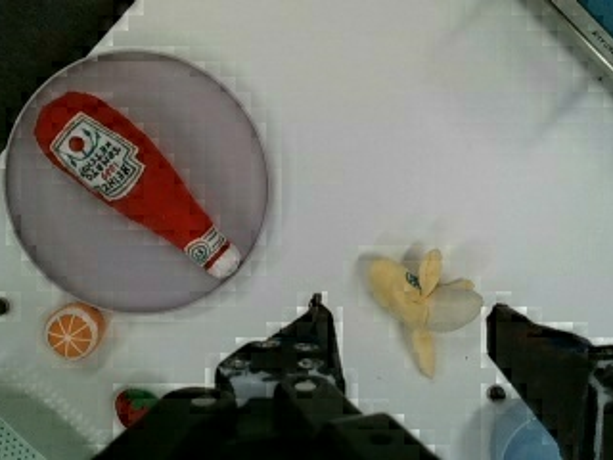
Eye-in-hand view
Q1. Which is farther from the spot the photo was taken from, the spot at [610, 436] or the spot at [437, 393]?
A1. spot at [437, 393]

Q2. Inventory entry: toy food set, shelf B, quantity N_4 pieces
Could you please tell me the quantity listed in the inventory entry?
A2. N_4 pieces

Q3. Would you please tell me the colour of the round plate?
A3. The plate is a greyish purple.

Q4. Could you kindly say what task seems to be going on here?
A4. The gripper seems to be reaching to pick up the peeled toy banana.

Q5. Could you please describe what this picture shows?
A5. A black gripper is above a white table with a soft toy ketchup bottle on a round plate, a peeled toy banana, and a few other small items around them.

